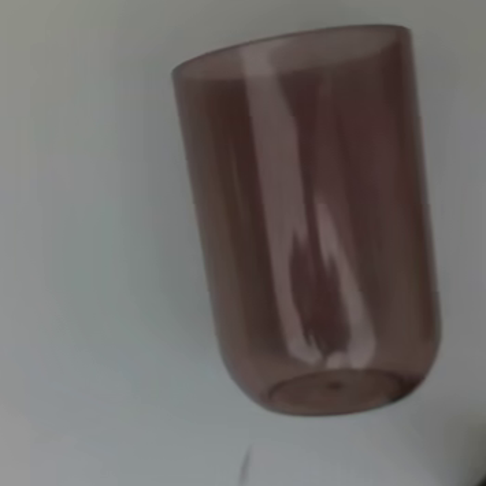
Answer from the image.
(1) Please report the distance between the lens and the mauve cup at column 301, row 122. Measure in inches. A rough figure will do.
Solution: 9 inches.
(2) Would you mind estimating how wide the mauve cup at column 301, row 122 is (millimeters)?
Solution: 75 millimeters.
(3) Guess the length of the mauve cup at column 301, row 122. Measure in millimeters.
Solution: 107 millimeters.
